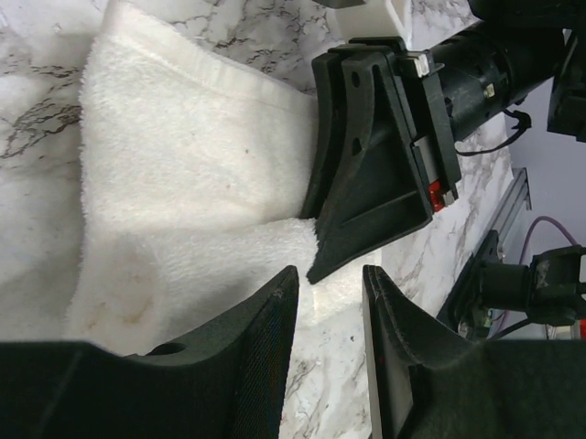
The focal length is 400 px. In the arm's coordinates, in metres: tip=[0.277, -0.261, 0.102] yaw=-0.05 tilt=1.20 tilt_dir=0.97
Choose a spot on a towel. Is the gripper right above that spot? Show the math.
Towel: pixel (198, 128)
Spot straight below the gripper: (231, 267)
Offset right in the picture ≈ -0.009 m
Offset up in the picture ≈ 0.066 m
Picture right, in the arm's axes = (cos(yaw), sin(yaw)) = (cos(-0.05), sin(-0.05)) = (0.999, -0.050)
Picture up, in the arm's axes = (-sin(yaw), cos(yaw)) = (0.050, 0.999)
Move = offset right · picture right + offset up · picture up = -0.009 · (0.999, -0.050) + 0.066 · (0.050, 0.999) = (-0.006, 0.066) m
New position = tip + move = (0.277, -0.261) + (-0.006, 0.066) = (0.271, -0.195) m
Distance to move = √((-0.006)² + 0.066²) = 0.066 m
Lined up (within 0.02 m)? 0.066 ≥ 0.02, so no
